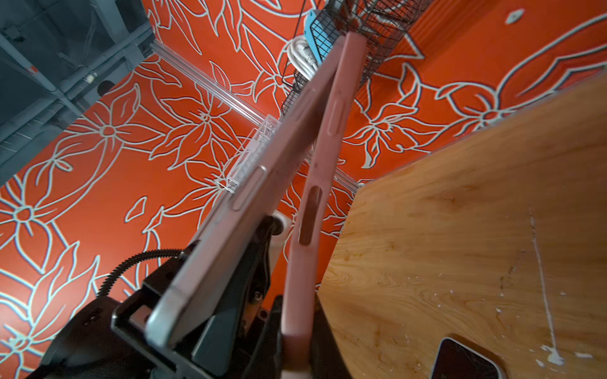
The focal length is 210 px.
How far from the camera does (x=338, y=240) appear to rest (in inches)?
30.51

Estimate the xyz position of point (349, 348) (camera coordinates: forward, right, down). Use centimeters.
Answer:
(44.8, 11.3, 32.6)

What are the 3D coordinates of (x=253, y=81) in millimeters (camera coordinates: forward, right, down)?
(716, -146, -323)

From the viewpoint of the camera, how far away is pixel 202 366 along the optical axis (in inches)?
4.15

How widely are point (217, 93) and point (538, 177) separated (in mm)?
901

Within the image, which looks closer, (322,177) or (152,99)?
(322,177)

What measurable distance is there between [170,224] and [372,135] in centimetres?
68.6

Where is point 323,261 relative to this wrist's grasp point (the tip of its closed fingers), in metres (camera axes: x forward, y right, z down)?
(0.701, 0.103, 0.225)

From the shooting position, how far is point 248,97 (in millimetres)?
802

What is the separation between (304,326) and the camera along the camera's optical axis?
0.07m

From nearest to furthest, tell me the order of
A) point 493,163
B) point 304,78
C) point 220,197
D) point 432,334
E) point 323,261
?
point 432,334
point 493,163
point 304,78
point 220,197
point 323,261

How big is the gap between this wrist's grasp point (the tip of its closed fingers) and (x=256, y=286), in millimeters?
61

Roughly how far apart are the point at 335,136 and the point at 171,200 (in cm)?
74.8

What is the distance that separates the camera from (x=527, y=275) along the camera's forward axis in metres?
0.26

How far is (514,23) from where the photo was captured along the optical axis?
1.081 ft

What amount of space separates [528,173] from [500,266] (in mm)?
142

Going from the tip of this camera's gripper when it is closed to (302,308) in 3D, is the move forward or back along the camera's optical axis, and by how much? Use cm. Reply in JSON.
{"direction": "back", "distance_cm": 2.6}

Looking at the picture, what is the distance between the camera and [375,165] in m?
0.75

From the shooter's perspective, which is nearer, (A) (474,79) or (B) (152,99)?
(A) (474,79)

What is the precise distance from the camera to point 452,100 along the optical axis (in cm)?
46.2

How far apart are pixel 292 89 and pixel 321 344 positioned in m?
0.61

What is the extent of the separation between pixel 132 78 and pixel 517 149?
3.517ft

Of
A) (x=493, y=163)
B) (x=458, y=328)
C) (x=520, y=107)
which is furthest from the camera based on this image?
(x=520, y=107)

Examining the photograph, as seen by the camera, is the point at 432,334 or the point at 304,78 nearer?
the point at 432,334

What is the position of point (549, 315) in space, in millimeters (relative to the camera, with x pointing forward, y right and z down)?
(225, 268, 131)

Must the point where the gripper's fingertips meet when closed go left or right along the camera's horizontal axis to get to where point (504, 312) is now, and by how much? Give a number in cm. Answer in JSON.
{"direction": "right", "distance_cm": 25.4}

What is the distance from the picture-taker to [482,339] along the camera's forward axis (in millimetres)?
263
